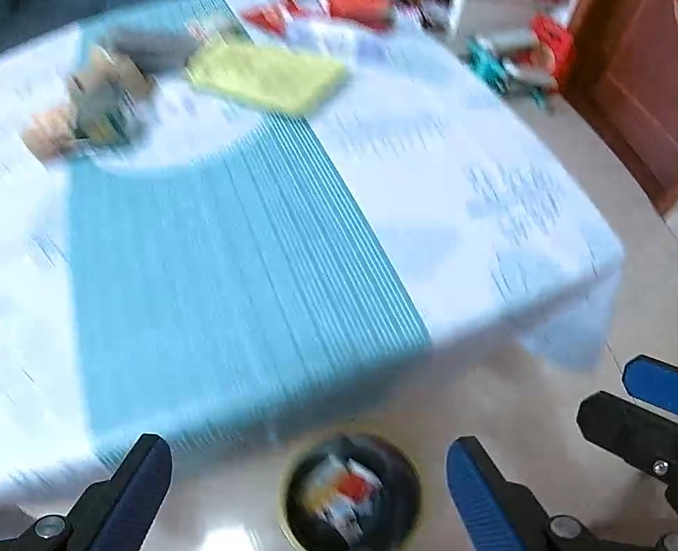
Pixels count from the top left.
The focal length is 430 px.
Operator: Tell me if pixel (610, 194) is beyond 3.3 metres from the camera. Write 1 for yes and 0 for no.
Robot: 0
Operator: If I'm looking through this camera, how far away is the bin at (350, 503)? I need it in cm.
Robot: Around 73.8 centimetres.
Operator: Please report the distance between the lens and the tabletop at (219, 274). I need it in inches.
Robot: 11.7 inches or so.
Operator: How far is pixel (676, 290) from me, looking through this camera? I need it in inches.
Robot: 48.5 inches.
